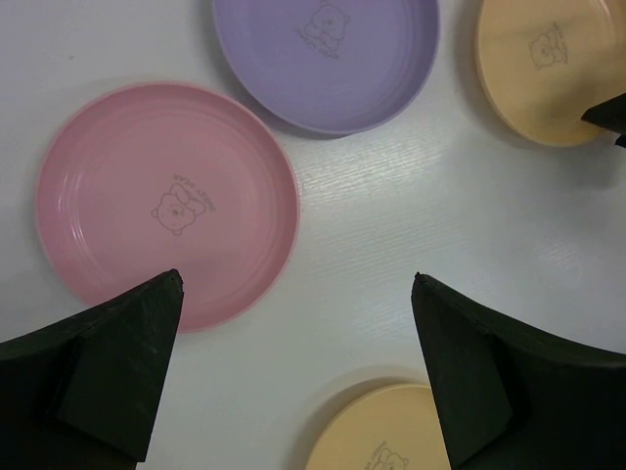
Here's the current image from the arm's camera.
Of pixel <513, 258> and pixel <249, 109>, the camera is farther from pixel <513, 258>.
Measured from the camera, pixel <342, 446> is 376 mm away.
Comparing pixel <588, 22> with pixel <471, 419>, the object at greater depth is pixel <588, 22>.
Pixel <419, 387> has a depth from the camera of 383 mm.
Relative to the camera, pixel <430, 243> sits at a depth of 385 mm.
